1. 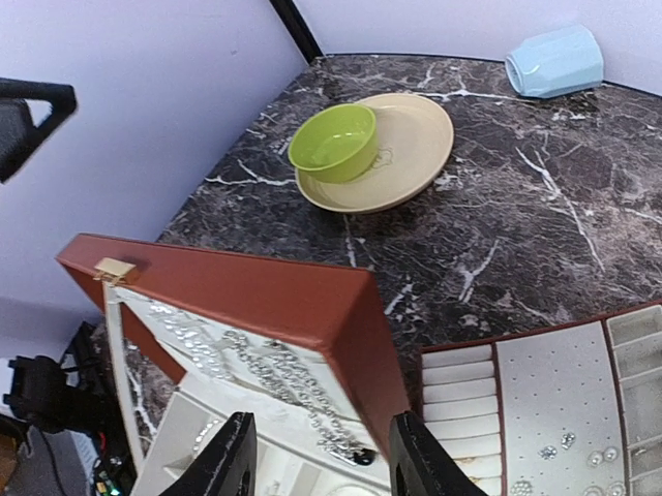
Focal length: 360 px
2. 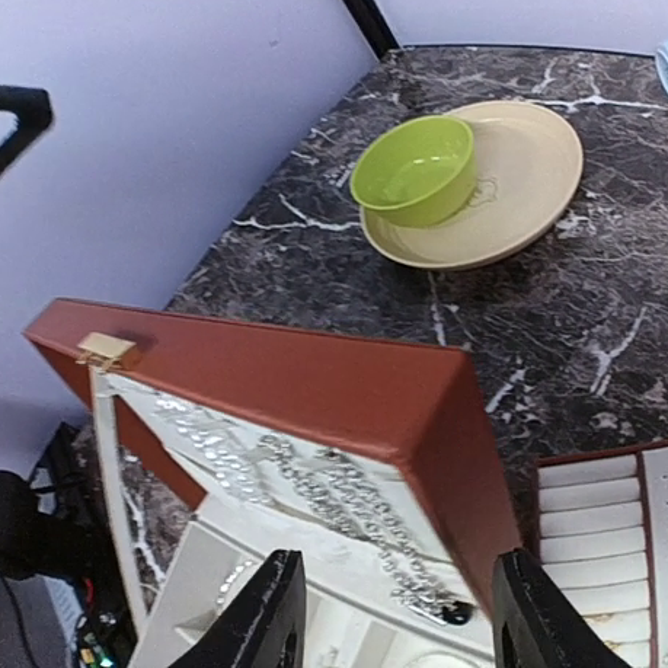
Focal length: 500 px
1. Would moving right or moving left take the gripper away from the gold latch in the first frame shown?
right
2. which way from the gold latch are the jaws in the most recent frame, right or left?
right
